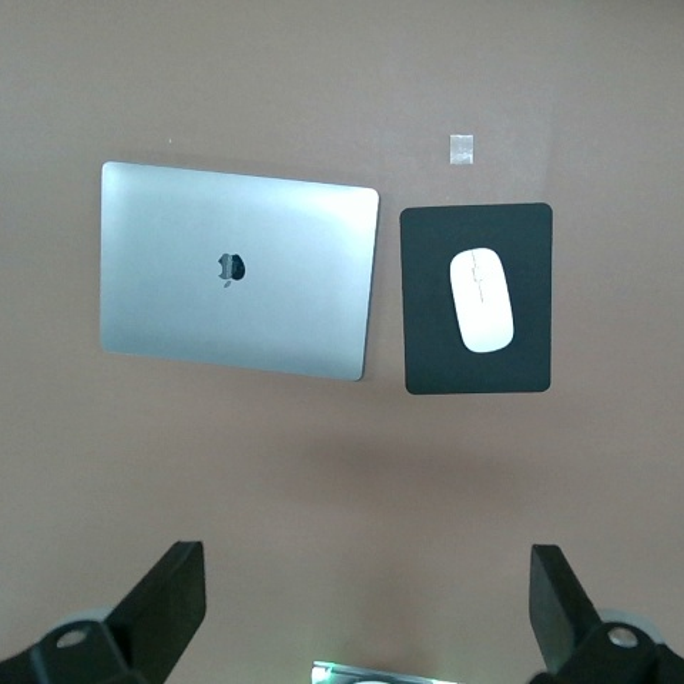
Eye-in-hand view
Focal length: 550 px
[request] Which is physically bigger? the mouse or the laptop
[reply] laptop
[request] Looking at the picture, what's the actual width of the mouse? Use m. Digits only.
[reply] 0.057
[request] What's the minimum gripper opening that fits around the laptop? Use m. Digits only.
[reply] 0.209
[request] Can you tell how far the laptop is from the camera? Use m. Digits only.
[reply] 0.605
